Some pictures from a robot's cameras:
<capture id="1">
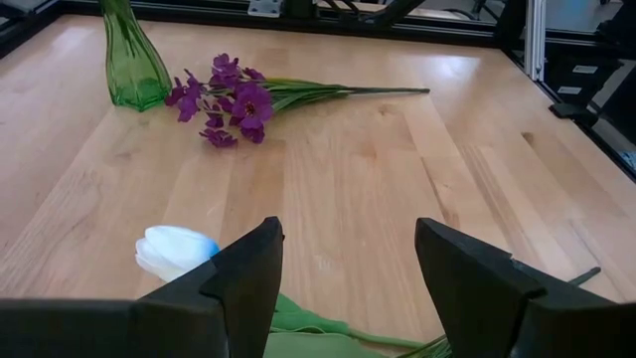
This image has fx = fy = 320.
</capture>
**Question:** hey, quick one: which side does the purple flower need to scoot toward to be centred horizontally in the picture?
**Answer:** Right

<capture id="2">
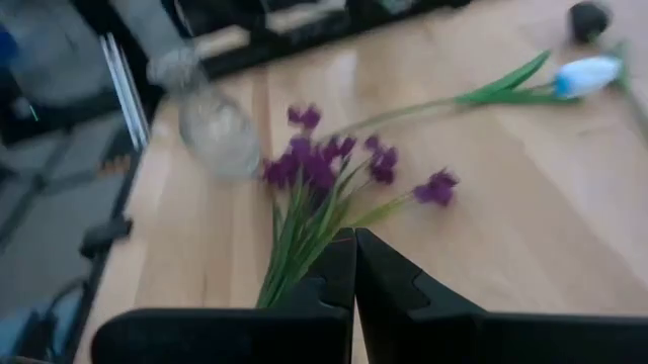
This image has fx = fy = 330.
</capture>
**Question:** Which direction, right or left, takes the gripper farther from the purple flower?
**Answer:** Left

